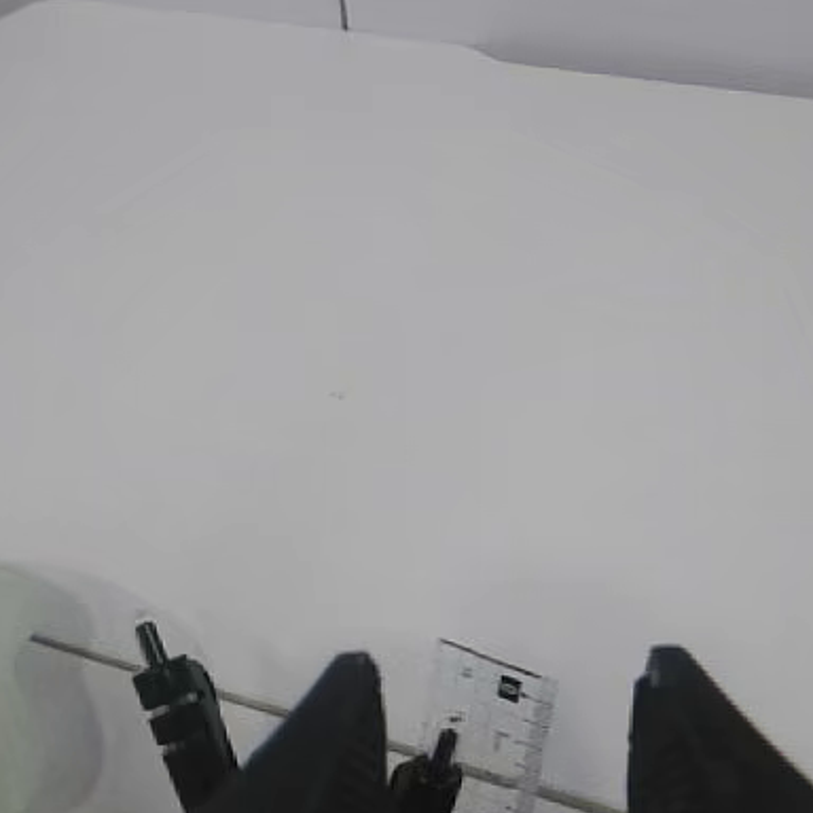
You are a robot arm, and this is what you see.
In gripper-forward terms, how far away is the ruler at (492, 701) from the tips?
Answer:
7.8 cm
